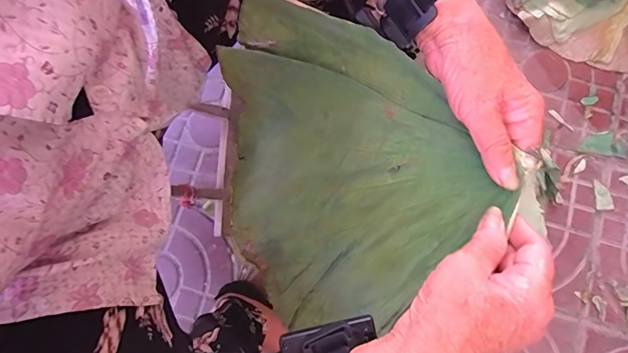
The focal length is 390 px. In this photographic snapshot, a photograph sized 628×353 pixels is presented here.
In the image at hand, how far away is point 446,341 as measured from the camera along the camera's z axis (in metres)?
0.21

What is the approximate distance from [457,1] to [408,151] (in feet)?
0.38

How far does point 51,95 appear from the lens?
0.20 metres

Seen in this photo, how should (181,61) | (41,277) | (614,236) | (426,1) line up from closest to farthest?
(426,1) → (41,277) → (181,61) → (614,236)

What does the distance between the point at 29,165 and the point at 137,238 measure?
15.6 centimetres

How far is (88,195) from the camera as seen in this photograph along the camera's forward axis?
0.978 feet

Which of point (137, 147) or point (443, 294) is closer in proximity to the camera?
point (443, 294)

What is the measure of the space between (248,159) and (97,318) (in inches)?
8.28

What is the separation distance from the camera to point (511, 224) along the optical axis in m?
0.27

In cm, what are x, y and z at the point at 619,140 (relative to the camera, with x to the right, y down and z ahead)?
(61.4, -7.3, 73.1)

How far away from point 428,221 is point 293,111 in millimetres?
189

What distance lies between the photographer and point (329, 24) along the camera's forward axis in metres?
0.33

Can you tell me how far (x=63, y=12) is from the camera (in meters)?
0.21

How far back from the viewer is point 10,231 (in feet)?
0.75

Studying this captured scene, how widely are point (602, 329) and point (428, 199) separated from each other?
0.63 metres

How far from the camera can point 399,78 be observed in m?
0.31

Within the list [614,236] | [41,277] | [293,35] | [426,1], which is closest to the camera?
[426,1]

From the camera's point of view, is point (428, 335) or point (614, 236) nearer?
point (428, 335)

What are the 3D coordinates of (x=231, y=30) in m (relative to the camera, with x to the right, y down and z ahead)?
(-0.090, -0.165, 0.448)

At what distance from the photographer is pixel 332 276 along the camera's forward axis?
0.39 meters

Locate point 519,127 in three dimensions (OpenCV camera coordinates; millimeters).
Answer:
(147, -35, 266)

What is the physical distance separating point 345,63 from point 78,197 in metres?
0.23

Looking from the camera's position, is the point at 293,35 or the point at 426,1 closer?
the point at 426,1
